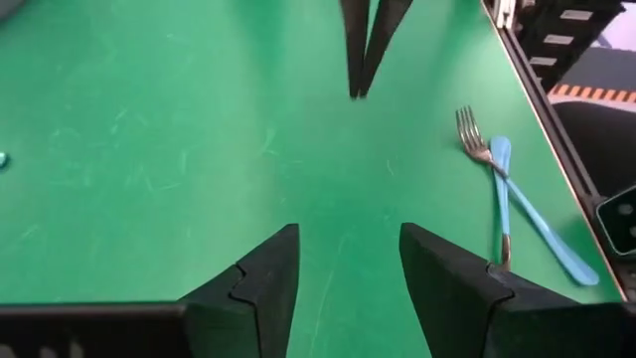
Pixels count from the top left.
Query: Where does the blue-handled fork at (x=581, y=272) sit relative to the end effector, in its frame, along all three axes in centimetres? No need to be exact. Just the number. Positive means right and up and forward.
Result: [18, -9, 10]
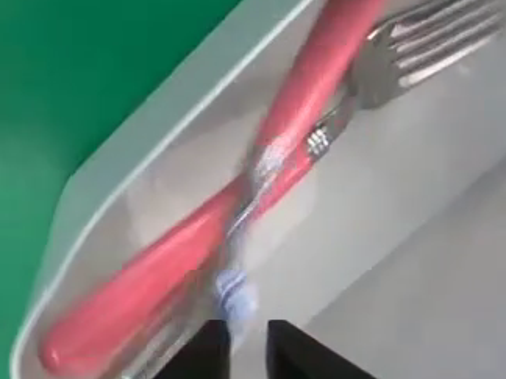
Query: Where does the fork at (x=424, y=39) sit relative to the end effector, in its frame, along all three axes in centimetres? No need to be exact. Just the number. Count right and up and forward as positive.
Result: [7, 7, 9]
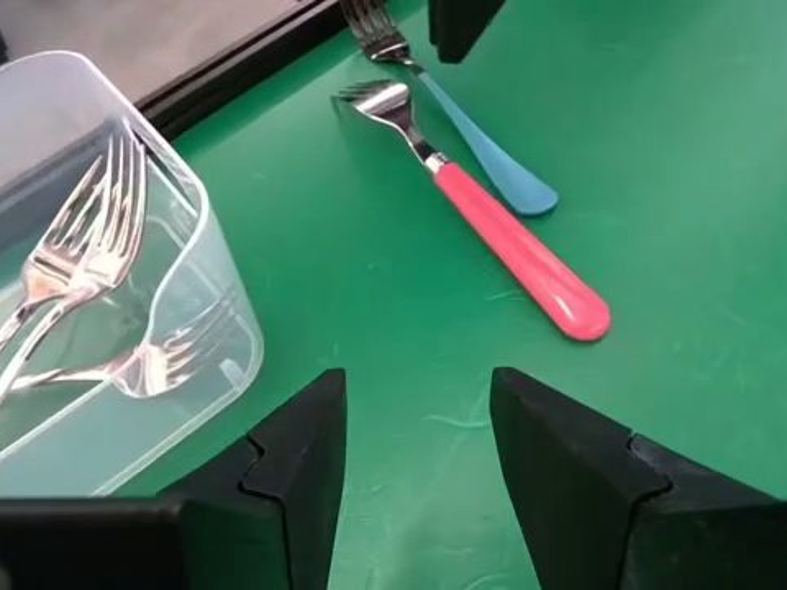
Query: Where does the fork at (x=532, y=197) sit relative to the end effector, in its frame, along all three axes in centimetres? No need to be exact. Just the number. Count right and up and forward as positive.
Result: [6, 2, 14]
